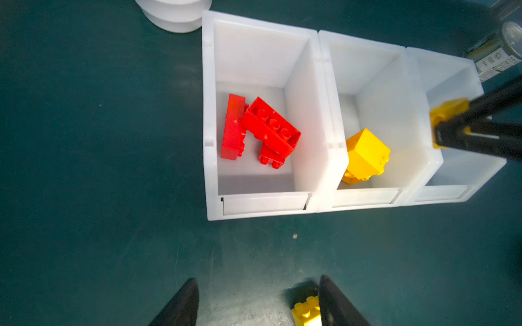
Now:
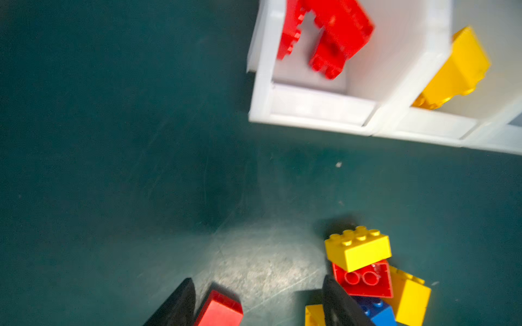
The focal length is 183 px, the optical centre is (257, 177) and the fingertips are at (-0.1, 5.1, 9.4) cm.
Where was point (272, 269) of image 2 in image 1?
out of view
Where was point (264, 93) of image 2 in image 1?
[214, 204]
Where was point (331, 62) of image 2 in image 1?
[274, 158]
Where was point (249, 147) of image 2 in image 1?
[214, 235]
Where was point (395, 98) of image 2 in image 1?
[322, 189]
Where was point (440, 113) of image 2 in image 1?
[365, 189]
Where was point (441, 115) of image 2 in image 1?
[367, 190]
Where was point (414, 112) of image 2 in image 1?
[342, 192]
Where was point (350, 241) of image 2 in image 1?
[309, 311]
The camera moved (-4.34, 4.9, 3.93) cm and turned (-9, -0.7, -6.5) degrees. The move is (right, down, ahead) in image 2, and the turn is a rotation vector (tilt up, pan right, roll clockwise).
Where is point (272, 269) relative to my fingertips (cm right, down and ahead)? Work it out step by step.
Match in image 1: out of view, so can't triangulate
Depth by eye ~ 17.7 cm
Right of the camera ~ 1.4 cm
Down from the camera ~ 8.3 cm
From the fingertips = (right, down, depth) - fingertips = (1.4, 8.3, 17.7) - (-0.1, 5.1, 9.4) = (1.5, 3.2, 8.3) cm
Would the fingertips close on that exact spot? no
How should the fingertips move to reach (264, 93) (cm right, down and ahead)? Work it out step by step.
Match in image 1: (214, 204)
Lens distortion: small, but non-square pixels can throw off triangulation
Depth by eye ~ 13.2 cm
Right of the camera ~ 0.5 cm
Down from the camera ~ -5.7 cm
From the fingertips = (right, down, depth) - fingertips = (0.5, -5.7, 13.2) - (-0.1, 5.1, 9.4) = (0.6, -10.8, 3.8) cm
Would the fingertips close on that exact spot? no
